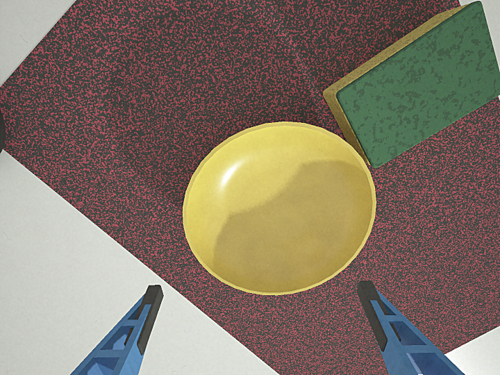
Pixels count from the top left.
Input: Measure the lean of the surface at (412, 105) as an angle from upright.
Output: around 90 deg
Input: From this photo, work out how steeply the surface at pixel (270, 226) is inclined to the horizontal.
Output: around 0 deg
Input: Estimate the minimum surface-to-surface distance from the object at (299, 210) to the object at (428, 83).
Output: around 5 millimetres
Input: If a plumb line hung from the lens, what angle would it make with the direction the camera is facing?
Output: around 22 deg
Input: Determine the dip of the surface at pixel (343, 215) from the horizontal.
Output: around 44 deg
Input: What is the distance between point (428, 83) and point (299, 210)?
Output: around 141 millimetres
